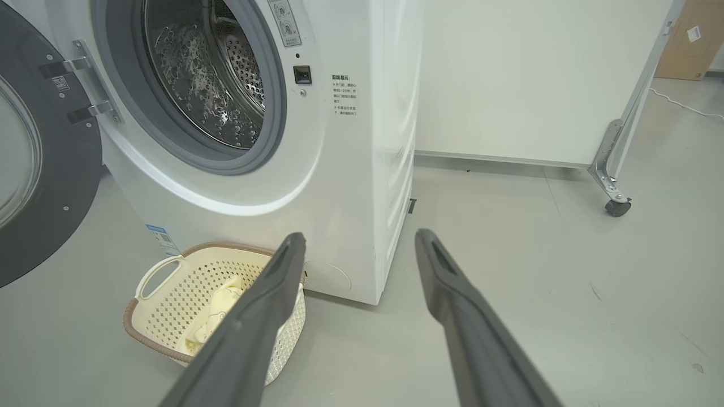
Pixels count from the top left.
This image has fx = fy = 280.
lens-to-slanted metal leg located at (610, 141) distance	33.8in
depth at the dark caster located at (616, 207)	31.3in
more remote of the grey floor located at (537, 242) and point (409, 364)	the grey floor located at (537, 242)
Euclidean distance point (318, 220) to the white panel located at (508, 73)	29.1in
